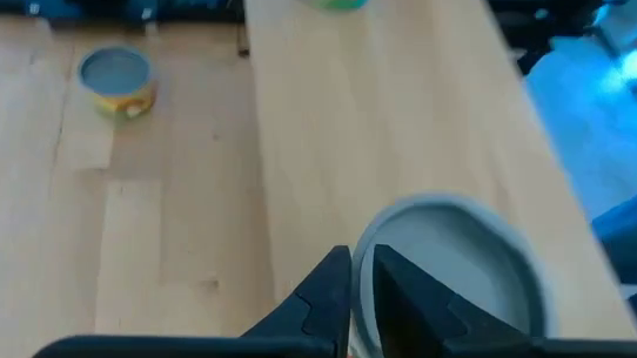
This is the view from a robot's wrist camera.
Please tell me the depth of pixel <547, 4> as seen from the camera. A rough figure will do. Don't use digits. Five hundred twenty-four millimetres
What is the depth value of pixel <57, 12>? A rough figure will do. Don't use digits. Four hundred eight millimetres
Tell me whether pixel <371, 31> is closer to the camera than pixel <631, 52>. Yes
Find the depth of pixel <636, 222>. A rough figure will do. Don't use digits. Seven hundred thirty-four millimetres
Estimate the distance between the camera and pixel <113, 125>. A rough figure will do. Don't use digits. Three hundred seventy-nine millimetres
